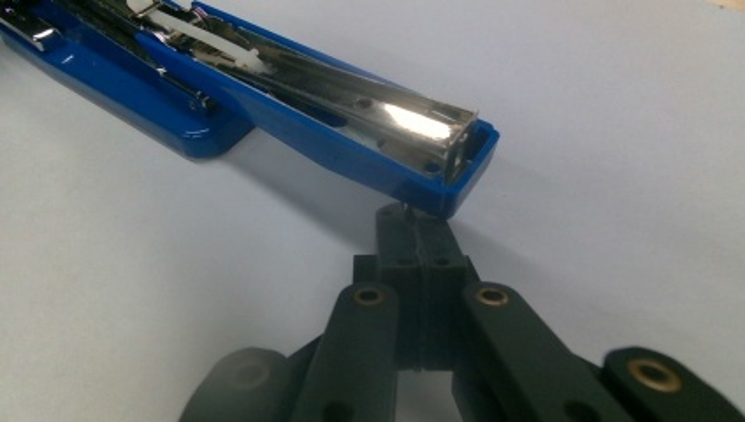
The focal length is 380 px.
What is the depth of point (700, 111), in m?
0.147
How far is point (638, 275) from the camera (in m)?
0.111
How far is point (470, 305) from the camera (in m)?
0.066
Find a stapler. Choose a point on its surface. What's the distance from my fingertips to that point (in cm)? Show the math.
Where the fingertips would meet: pixel (402, 232), depth ≈ 11.2 cm
Stapler: pixel (201, 76), depth ≈ 11.2 cm
Ahead = object depth − fingertip depth = 11.2 − 11.2 = 0.0 cm
Right of the fingertips ≈ -5.9 cm
Down from the fingertips ≈ -4.6 cm
Total distance = √(ahead² + right² + down²) = √(0.0² + (-5.9)² + (-4.6)²) = 7.5 cm
